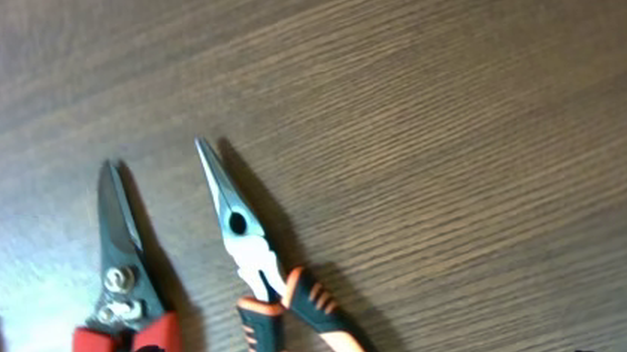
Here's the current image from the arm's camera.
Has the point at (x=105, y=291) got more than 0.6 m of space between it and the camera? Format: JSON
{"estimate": false}
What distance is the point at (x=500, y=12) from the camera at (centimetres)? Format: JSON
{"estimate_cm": 21.2}
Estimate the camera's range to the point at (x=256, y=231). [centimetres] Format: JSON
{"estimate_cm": 21.3}
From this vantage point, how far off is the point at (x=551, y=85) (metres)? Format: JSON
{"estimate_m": 0.201}
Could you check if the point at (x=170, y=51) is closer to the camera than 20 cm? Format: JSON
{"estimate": false}
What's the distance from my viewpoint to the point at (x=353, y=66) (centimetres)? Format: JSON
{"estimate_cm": 22.7}
